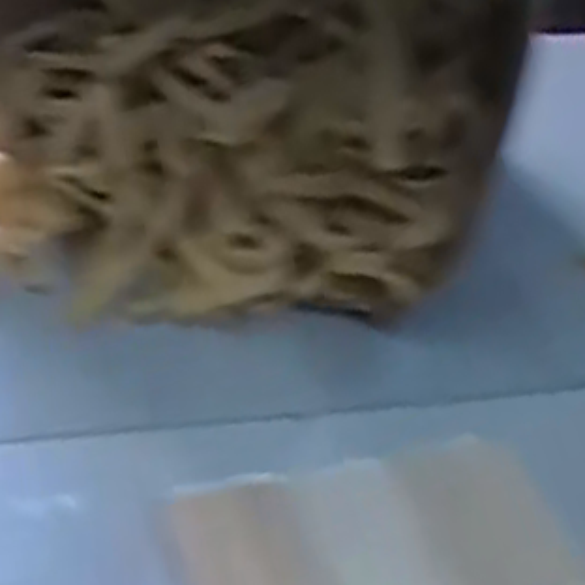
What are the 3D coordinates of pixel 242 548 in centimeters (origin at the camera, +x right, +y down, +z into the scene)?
(-2.1, 10.7, 53.4)

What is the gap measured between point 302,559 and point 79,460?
0.370 ft

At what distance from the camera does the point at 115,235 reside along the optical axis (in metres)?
0.66

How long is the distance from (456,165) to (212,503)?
22.7 cm

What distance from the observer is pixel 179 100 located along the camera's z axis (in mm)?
673

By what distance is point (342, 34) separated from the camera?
69.6 cm

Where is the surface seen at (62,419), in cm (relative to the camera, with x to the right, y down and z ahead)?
(-11.0, 6.0, 59.8)

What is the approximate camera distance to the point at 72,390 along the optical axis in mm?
619

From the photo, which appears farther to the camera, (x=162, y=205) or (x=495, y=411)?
(x=162, y=205)

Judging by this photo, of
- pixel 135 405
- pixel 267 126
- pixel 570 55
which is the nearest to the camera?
pixel 135 405

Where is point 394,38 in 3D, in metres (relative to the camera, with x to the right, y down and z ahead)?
(0.059, -0.147, 0.707)

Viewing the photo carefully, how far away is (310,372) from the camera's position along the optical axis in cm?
63.6

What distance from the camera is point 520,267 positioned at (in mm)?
739

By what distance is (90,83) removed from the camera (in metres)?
0.67

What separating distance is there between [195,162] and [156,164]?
0.99 inches

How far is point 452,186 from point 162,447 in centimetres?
20.9

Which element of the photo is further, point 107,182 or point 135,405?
point 107,182

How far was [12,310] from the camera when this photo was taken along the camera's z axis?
670 millimetres

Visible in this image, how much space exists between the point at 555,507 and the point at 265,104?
0.25 m

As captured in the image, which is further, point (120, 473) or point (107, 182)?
point (107, 182)

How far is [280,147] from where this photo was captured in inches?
26.90

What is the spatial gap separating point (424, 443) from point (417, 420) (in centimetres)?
1.7

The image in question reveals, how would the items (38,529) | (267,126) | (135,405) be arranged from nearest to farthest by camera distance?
(38,529) < (135,405) < (267,126)
